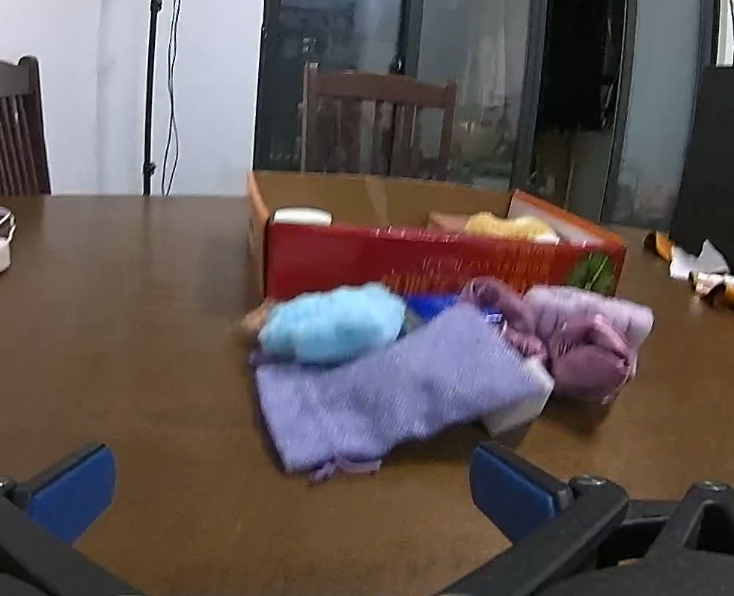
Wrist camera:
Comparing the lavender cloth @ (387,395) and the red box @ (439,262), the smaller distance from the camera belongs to the lavender cloth.
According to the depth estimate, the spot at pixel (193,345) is 0.351 m from the camera.
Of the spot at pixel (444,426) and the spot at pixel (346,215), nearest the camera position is the spot at pixel (444,426).
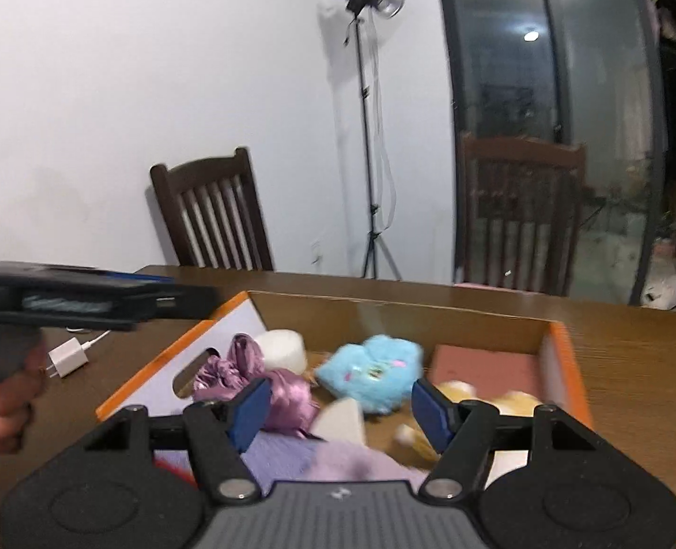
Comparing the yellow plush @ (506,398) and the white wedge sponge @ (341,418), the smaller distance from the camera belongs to the yellow plush.
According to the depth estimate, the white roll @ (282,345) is 0.343 m from the camera.
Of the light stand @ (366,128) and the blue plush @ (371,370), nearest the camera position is the blue plush.
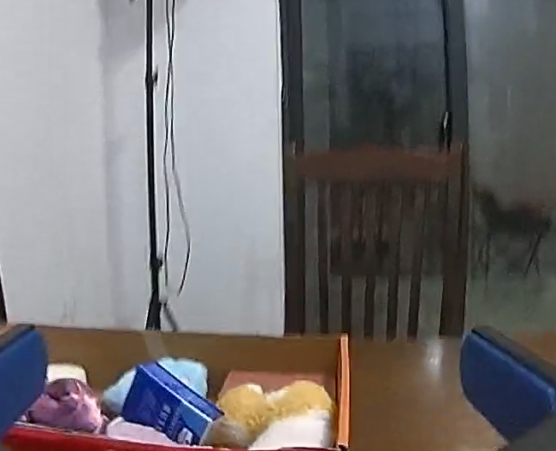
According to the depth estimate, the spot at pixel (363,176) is 1.358 m from the camera.
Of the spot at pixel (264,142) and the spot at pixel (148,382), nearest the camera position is the spot at pixel (148,382).
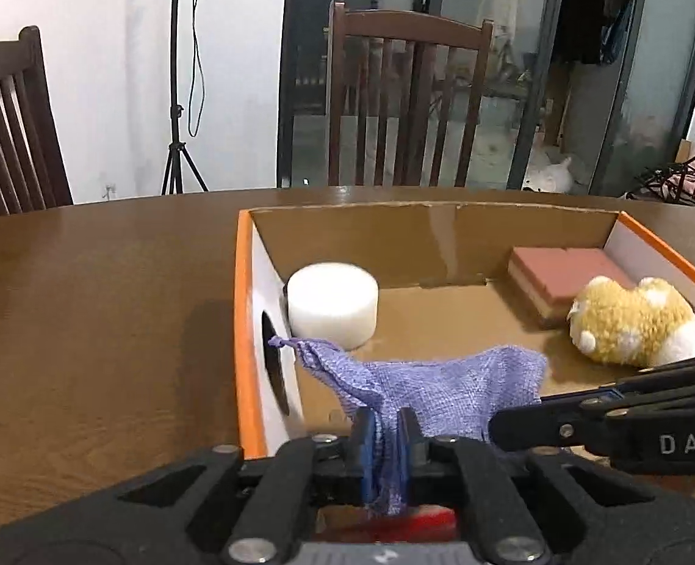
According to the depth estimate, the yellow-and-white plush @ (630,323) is 0.259 m from the camera.
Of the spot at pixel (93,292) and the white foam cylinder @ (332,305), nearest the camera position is the white foam cylinder @ (332,305).
